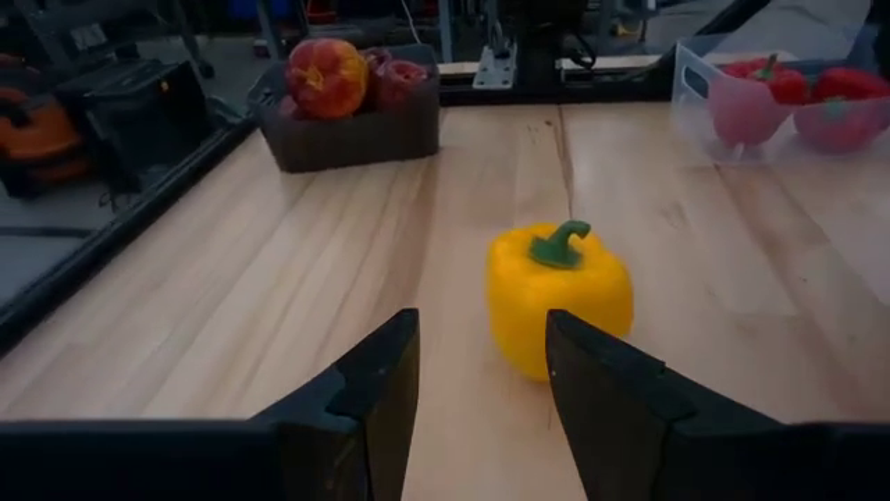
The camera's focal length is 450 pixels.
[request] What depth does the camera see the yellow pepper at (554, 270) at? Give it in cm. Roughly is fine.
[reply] 22cm
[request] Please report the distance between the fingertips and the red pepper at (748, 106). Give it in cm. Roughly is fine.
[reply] 39cm
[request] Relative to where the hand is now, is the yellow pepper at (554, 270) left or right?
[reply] right
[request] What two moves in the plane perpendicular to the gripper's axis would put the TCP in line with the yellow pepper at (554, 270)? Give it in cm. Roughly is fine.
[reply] right: 4cm, then down: 3cm
